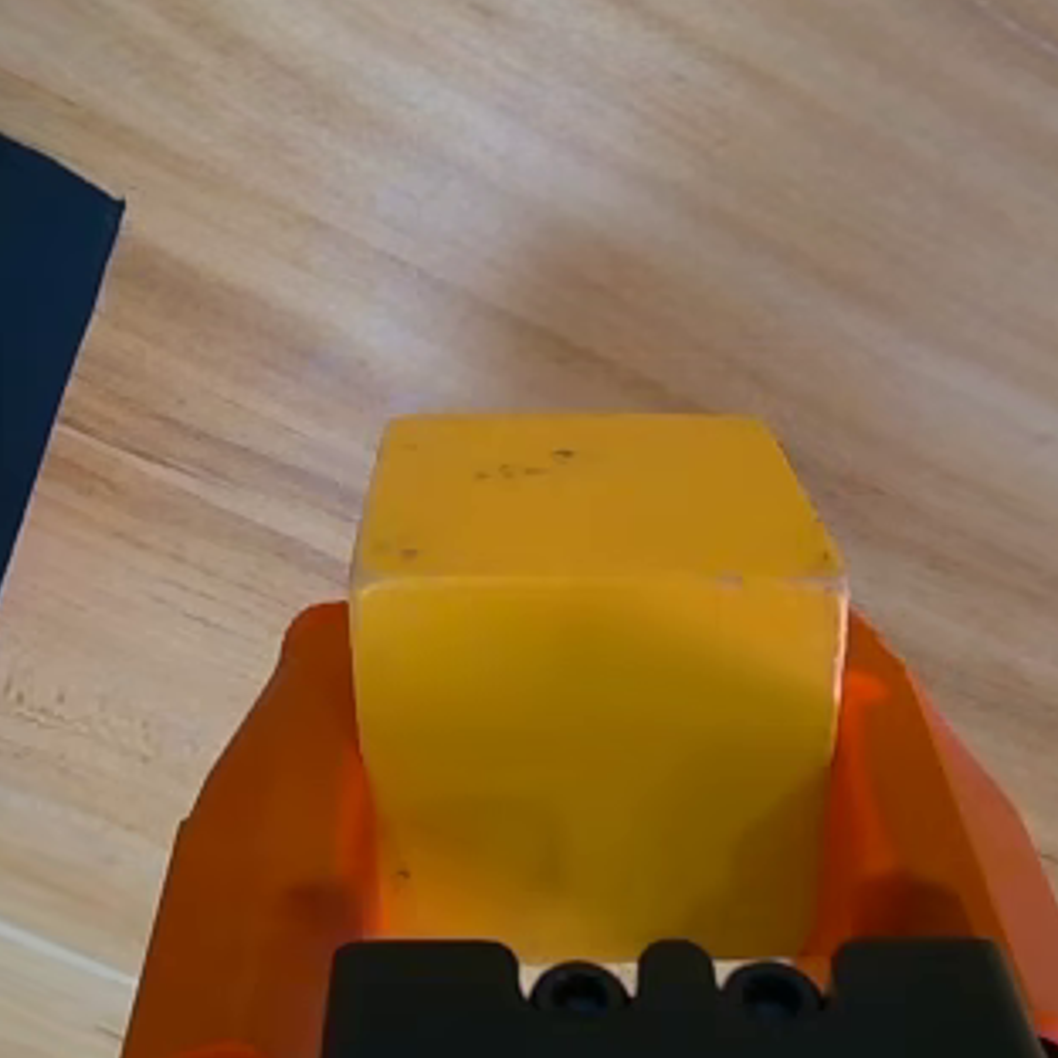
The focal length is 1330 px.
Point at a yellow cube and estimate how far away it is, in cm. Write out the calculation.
Location: (598, 598)
Edges: (357, 688), (835, 688)
Apparent span = 835 − 357 = 478 px
Real span ≈ 4.2 cm
Depth = focal length × real span ÷ apparent span = 1330 × 4.2 ÷ 478 = 11.7 cm
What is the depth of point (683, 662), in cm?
11.5
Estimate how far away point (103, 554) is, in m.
0.21
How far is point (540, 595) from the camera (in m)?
0.11
